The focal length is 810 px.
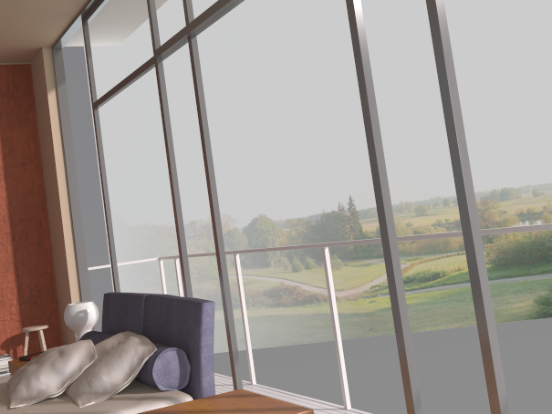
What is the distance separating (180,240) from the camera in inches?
197

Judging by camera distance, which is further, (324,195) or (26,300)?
(324,195)

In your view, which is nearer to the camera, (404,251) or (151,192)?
(404,251)

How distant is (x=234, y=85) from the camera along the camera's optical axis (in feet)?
80.5

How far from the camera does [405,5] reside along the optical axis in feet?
76.8

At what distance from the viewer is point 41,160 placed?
7894 millimetres

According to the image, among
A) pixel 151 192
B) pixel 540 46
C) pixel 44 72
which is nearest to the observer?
pixel 44 72

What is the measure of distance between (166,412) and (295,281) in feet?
68.9

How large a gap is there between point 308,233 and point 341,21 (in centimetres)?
639

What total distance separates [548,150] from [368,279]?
6251mm

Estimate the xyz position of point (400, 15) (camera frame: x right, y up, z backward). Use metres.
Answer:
(3.66, 5.62, -23.43)

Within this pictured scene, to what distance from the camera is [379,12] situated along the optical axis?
928 inches

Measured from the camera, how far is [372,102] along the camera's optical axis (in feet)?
10.0

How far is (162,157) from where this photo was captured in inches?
986

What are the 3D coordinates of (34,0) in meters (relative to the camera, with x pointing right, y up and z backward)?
(-1.82, 1.56, -6.01)

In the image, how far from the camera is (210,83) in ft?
81.0

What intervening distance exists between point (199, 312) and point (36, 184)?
4.68 m

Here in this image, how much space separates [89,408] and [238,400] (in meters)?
0.68

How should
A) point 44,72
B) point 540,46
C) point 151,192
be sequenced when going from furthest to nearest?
point 151,192 > point 540,46 > point 44,72

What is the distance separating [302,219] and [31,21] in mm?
17892

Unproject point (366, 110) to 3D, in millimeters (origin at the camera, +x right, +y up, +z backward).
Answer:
(343, 366, -3059)

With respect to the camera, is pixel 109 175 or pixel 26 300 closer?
pixel 26 300

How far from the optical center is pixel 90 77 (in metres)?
6.56
